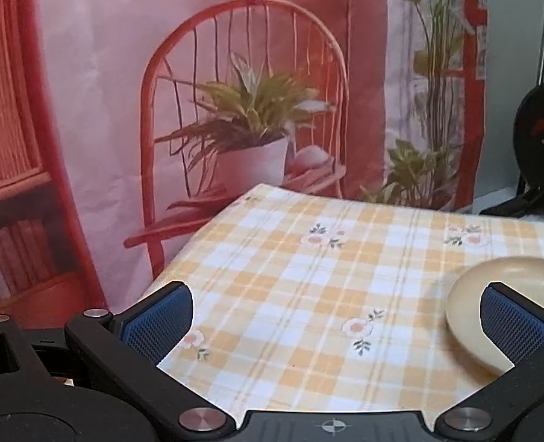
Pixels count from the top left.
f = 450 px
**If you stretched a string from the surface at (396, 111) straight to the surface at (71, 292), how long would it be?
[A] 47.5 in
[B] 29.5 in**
B

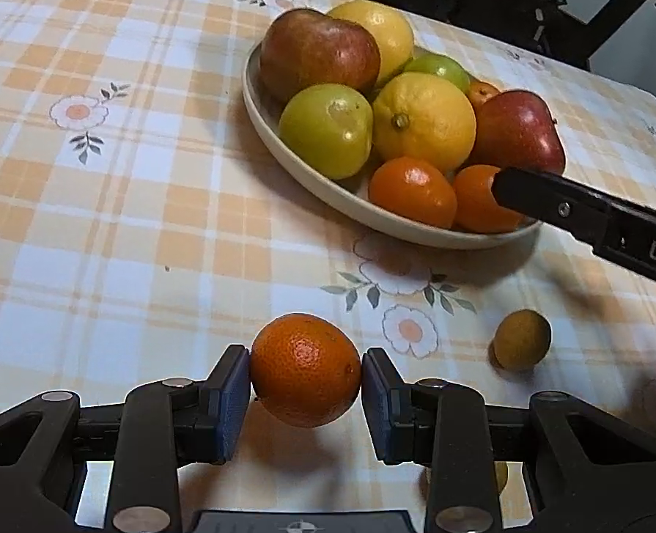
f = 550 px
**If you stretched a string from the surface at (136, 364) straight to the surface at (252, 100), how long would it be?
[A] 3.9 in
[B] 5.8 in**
B

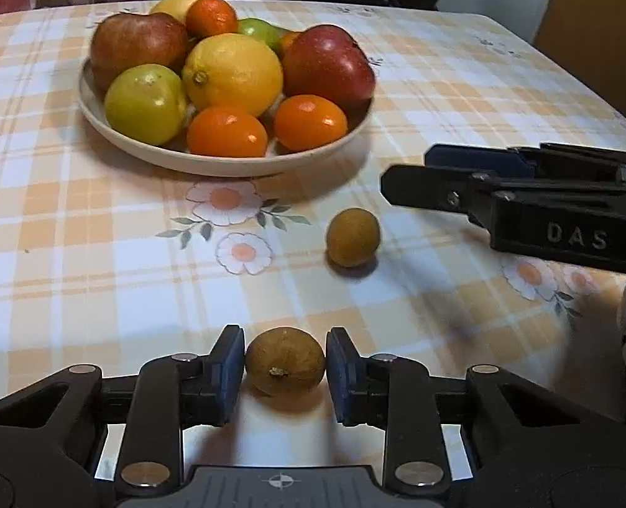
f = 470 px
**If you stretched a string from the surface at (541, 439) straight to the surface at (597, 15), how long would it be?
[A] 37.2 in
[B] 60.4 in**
A

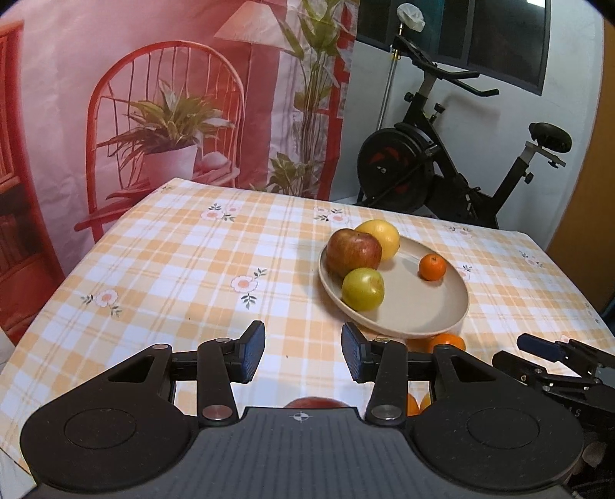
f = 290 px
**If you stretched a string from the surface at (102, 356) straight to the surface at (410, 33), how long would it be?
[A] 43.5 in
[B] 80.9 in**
B

